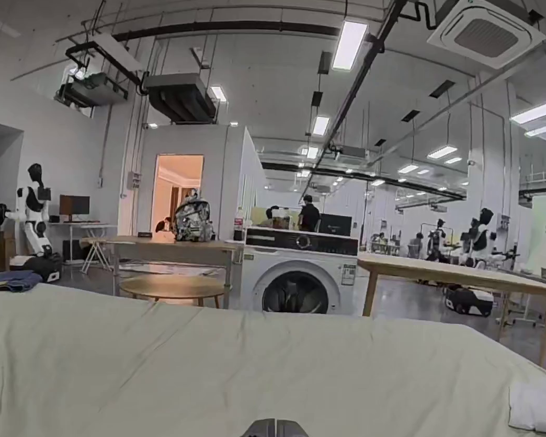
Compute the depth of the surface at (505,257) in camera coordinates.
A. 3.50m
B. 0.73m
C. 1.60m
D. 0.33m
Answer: A. 3.50m
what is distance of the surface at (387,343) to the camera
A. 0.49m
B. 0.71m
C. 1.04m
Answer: B. 0.71m
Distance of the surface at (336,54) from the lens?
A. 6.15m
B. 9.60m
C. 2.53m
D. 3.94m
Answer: D. 3.94m
